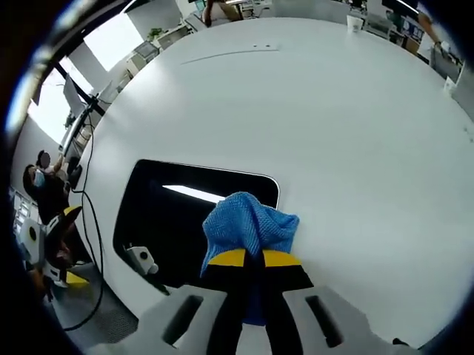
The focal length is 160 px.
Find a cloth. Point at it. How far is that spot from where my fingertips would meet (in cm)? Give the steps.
Where the fingertips would meet: pixel (258, 243), depth ~ 12.8 cm
Cloth: pixel (241, 223), depth ~ 10.2 cm
Ahead = object depth - fingertip depth = 10.2 - 12.8 = -2.6 cm
Right of the fingertips ~ -1.4 cm
Down from the fingertips ~ -2.6 cm
Straight-line distance = sqrt(ahead**2 + right**2 + down**2) = sqrt((-2.6)**2 + (-1.4)**2 + (-2.6)**2) = 3.9 cm
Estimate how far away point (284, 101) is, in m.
0.190
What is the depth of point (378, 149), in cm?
13.8
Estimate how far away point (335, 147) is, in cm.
15.1
